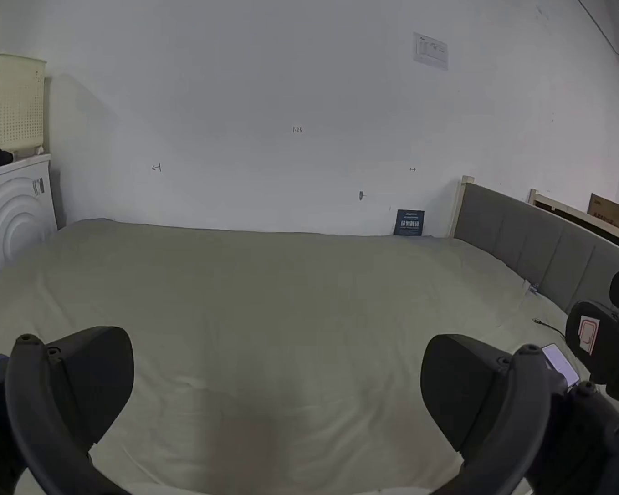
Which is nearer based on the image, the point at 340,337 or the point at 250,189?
the point at 340,337

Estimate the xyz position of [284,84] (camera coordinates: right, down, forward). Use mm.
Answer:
(-94, -695, 948)

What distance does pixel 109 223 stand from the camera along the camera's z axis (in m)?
0.949

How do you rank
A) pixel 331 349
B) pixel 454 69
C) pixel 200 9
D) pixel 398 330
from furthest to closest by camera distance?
pixel 454 69 → pixel 200 9 → pixel 398 330 → pixel 331 349

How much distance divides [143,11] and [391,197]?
1542mm

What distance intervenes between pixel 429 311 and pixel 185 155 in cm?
111.5

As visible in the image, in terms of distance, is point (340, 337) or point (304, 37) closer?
point (340, 337)

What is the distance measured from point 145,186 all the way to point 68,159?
0.506 metres

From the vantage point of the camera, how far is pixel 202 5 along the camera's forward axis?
0.714 m

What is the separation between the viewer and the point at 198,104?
919 mm

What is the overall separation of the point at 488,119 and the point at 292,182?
47.94 inches

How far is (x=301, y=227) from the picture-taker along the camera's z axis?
1.233 metres

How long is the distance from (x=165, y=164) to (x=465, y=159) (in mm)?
1559

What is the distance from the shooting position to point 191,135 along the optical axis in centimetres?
97.0

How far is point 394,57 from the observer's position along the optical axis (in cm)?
96.1

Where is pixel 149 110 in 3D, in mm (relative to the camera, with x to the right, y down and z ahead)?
(-705, -597, 881)

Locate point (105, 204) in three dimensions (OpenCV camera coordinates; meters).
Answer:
(-1.023, -0.188, 1.013)

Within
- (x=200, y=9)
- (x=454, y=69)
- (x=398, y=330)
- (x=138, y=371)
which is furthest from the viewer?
(x=454, y=69)

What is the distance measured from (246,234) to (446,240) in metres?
0.992

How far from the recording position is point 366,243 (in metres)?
1.136

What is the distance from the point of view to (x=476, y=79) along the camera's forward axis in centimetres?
105.3

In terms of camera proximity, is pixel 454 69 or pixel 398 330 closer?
pixel 398 330

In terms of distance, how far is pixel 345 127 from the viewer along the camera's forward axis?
1072 mm
